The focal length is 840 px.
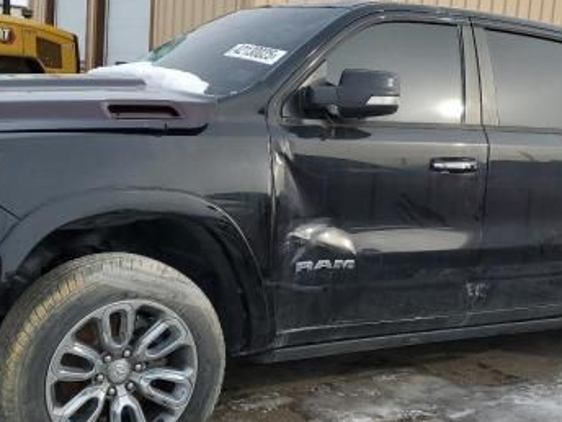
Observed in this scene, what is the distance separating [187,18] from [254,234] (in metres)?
10.3

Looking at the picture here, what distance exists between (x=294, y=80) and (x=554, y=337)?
310cm

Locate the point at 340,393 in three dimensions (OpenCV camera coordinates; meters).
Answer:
(0.29, 0.90, 4.16)

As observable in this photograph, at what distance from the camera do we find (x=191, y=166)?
10.3ft

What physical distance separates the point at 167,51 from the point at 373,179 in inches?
56.4

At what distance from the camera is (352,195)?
3.53 m

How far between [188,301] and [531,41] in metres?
2.40

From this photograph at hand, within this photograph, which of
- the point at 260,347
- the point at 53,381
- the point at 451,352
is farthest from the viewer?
the point at 451,352

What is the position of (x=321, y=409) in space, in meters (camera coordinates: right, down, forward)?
(0.19, 0.92, 3.91)

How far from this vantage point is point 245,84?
3468 mm

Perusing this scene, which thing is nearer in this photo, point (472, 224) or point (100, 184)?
point (100, 184)

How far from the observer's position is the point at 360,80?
337 centimetres

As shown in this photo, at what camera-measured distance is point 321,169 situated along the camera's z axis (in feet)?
11.3

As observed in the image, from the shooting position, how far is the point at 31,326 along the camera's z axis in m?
2.85

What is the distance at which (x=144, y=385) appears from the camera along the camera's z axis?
3077mm

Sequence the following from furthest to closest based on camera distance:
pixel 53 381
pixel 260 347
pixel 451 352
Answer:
pixel 451 352 → pixel 260 347 → pixel 53 381

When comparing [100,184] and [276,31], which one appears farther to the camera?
[276,31]

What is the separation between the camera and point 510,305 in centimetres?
416

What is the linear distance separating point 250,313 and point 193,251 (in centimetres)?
35

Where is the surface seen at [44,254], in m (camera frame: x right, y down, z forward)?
(-0.83, 0.15, 2.99)

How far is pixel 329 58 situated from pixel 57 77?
44.5 inches

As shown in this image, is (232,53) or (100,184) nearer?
(100,184)

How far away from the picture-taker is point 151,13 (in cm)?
1411
